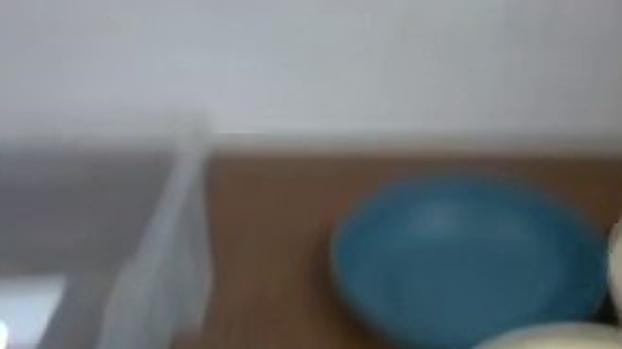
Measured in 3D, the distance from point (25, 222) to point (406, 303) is 12 in.
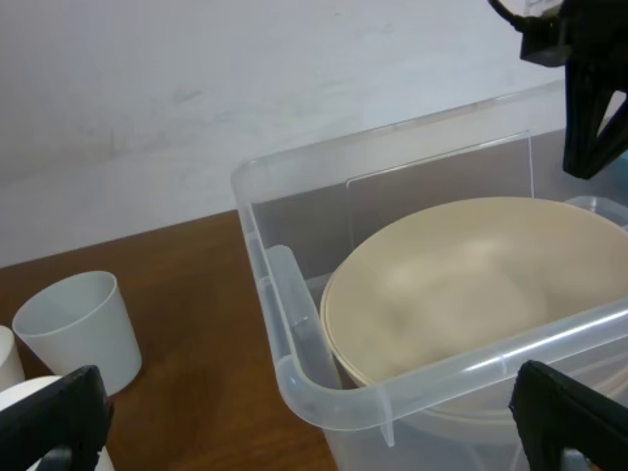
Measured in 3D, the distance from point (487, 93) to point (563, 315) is 17 in.
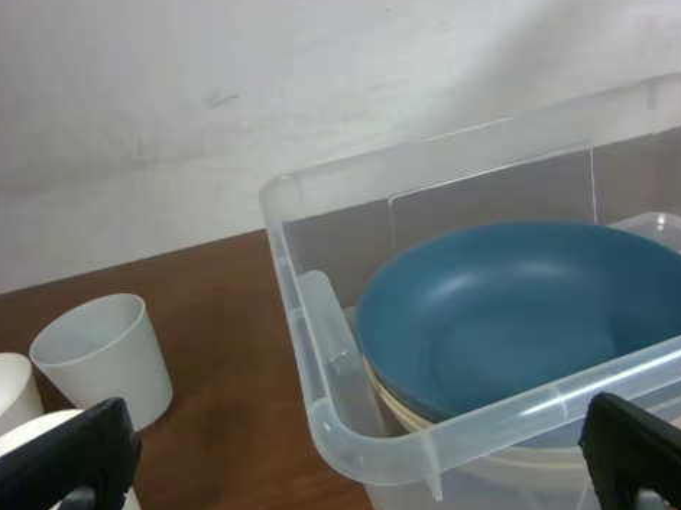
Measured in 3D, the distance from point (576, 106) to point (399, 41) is 10 in.
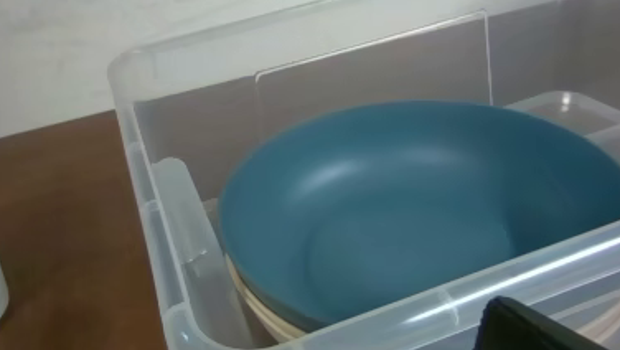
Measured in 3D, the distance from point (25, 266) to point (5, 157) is 8 in.
